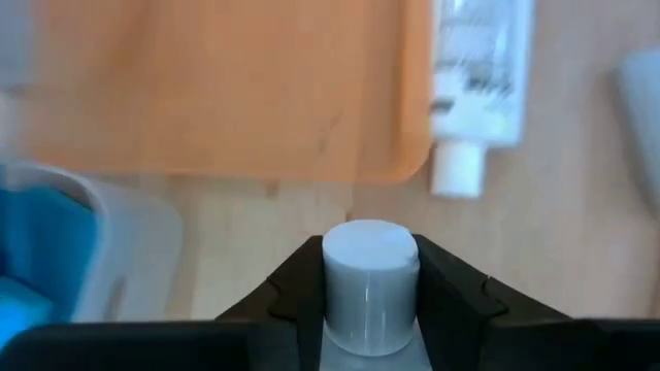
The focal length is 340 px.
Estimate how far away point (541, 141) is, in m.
0.208
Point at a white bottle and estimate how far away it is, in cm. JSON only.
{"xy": [485, 26], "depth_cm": 18.5}
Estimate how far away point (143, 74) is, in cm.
22.2
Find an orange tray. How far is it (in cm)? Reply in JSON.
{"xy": [266, 89], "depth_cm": 21.8}
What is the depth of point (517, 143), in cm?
20.5
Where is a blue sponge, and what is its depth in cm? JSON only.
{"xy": [26, 308], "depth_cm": 17.0}
